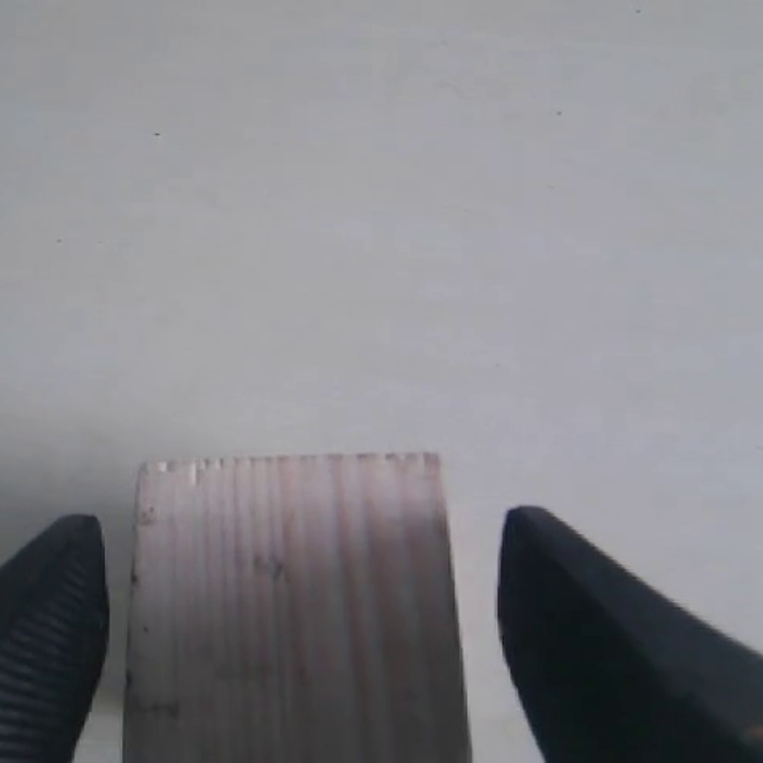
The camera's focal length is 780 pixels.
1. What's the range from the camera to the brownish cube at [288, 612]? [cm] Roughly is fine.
11 cm
